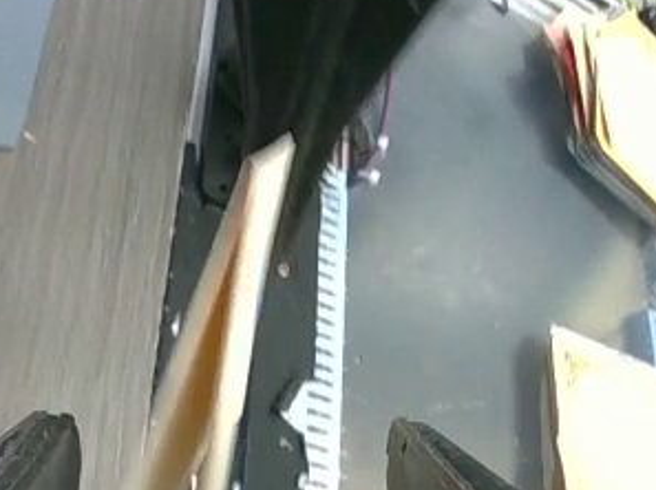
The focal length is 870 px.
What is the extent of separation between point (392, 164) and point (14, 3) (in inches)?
11.56

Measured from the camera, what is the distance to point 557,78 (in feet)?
2.878

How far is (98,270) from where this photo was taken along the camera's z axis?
48.3cm

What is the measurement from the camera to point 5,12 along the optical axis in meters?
0.520

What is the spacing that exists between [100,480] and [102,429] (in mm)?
27

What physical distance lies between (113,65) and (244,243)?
405 mm

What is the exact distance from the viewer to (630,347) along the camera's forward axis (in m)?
0.764

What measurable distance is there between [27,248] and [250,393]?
0.153 meters

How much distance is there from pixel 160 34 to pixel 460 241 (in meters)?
0.273

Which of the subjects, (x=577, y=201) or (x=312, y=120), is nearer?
(x=312, y=120)

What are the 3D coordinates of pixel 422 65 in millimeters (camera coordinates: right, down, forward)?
(78, -149, 751)

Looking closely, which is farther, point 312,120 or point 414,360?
point 414,360

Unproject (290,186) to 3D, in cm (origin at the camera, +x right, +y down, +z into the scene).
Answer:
(-0.9, -1.3, 19.4)

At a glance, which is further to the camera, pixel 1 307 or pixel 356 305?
pixel 356 305

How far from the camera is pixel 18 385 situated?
0.426 metres

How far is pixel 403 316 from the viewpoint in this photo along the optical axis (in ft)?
2.005

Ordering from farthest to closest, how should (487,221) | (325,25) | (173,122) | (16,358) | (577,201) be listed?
(577,201) → (487,221) → (173,122) → (16,358) → (325,25)

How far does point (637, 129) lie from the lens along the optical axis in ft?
2.797

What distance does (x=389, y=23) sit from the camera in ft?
0.551

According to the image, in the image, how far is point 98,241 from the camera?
0.491 meters

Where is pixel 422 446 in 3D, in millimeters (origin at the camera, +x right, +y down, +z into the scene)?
(13, 29, 122)

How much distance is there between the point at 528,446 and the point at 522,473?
0.079 feet

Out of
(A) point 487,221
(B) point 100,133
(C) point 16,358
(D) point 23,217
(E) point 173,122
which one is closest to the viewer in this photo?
(C) point 16,358
